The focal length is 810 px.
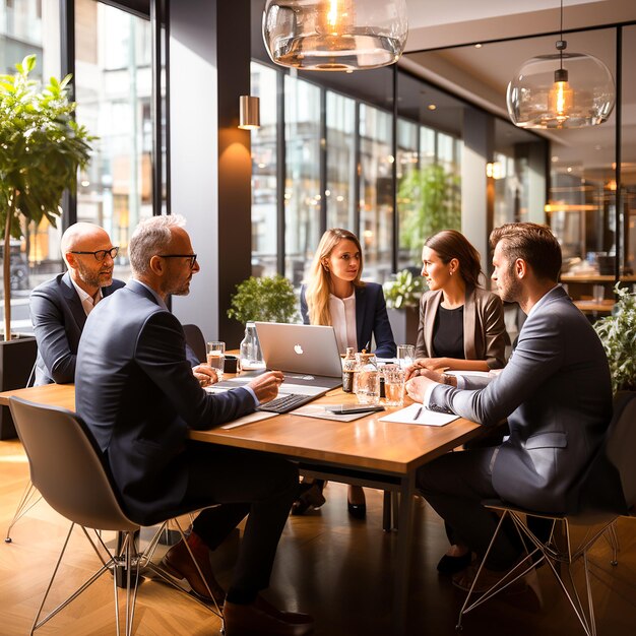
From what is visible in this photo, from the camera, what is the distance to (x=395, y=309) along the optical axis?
324 inches

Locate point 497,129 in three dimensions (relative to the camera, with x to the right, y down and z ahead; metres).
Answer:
(2.04, -2.15, 9.20)

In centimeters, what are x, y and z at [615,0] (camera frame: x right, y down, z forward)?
(256, -274, 697)

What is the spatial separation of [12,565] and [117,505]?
1.23 m

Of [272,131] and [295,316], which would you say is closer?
[295,316]

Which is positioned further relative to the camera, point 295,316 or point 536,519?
point 295,316

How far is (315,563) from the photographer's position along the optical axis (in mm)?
3439

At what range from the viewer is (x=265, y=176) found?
8.39 m

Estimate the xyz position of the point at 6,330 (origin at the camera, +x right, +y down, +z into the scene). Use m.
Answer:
(-2.13, 0.09, 5.52)

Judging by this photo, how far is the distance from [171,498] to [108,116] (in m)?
4.77

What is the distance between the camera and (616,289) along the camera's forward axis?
13.9 ft

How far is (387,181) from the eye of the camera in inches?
389

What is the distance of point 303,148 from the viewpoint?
8797 mm

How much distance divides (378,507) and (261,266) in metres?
4.54

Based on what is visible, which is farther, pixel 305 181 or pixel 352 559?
pixel 305 181

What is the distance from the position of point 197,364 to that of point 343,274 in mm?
1051

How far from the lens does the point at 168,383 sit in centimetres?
257

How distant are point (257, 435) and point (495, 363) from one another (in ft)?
5.80

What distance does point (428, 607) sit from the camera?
3.02 meters

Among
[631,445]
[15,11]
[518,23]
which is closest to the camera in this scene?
[631,445]

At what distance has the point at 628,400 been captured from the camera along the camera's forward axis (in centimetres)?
252

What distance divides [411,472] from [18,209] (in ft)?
12.9

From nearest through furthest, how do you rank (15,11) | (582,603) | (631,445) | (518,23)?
(631,445) < (582,603) < (15,11) < (518,23)
